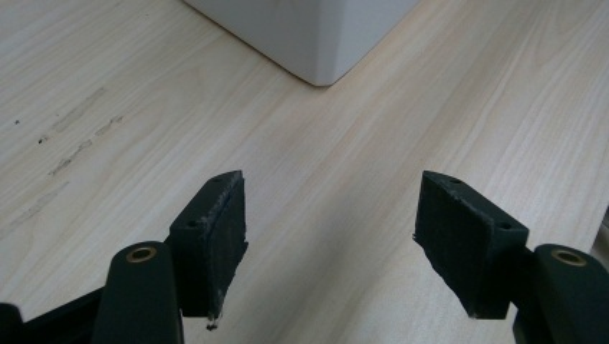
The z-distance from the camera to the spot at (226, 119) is 195 millimetres.
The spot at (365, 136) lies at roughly 191 millimetres from the camera.
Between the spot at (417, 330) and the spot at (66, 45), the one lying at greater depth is the spot at (66, 45).
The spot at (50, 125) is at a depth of 193 millimetres.
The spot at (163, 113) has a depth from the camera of 196 millimetres.
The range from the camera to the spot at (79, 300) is 62 millimetres.
